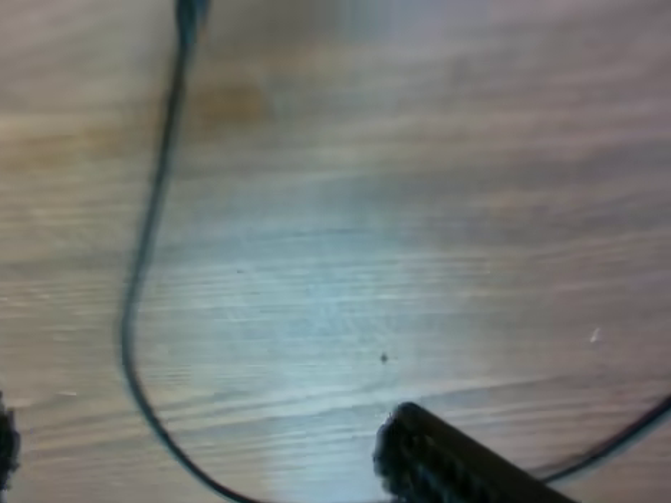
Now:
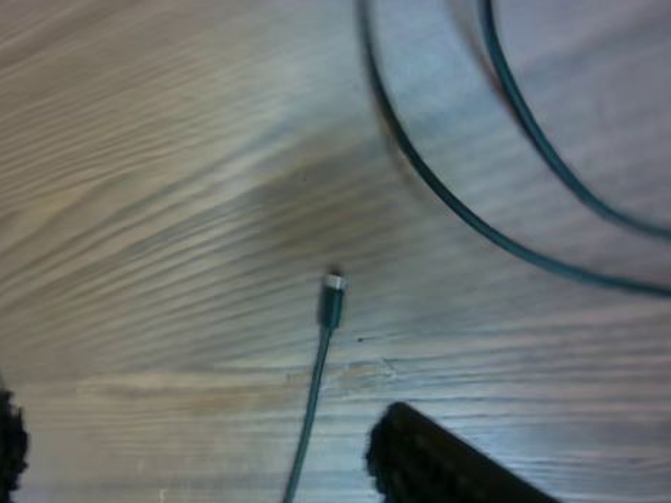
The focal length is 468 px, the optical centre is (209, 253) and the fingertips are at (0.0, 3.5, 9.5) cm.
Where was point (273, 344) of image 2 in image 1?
[112, 62]
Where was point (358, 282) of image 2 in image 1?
out of view
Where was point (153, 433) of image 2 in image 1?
out of view
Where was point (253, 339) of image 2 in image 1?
[83, 56]
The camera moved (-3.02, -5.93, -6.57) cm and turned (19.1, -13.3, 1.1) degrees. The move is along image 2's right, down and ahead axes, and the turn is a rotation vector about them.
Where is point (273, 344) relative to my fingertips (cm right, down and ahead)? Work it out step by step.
In image 1: (112, 62)
Lens distortion: small
Without the rotation = (112, 62) rotated by (-19.1, 13.3, -1.1) degrees = (224, 231)
Parallax in y = 231 - 344 = -113 px
Pixels from centre = 231 - 253 = -22 px
Depth = (focal length * move down - pixels from centre * move ahead) / parallax = (468 * (-5.93) - (-22) * (-6.57)) / (-113) = (-2775.24 - 144.54) / (-113) = -2919.78 / (-113) = 25.8 cm
Right of the camera = (x - centre x) * depth / focal length = (273 - 209) * 25.8 / 468 = 3.5 cm
Down from the camera = (y - centre y) * depth / focal length = (344 - 253) * 25.8 / 468 = 5.0 cm
From the fingertips = (right, down, depth) - fingertips = (3.5, 5.0, 25.8) - (0.0, 3.5, 9.5) = (3.5, 1.5, 16.3) cm
If I closed now, would that point be between the fingertips? no
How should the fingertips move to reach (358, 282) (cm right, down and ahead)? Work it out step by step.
In image 1: out of view, so can't triangulate
Depth ≈ 23.9 cm
Right of the camera = (x - centre x) * depth / focal length = (358 - 209) * 23.9 / 468 = 7.6 cm
Down from the camera = (y - centre y) * depth / focal length = (282 - 253) * 23.9 / 468 = 1.5 cm
From the fingertips = (right, down, depth) - fingertips = (7.6, 1.5, 23.9) - (0.0, 3.5, 9.5) = (7.6, -2.0, 14.4) cm
If I closed now, would that point be between the fingertips? no
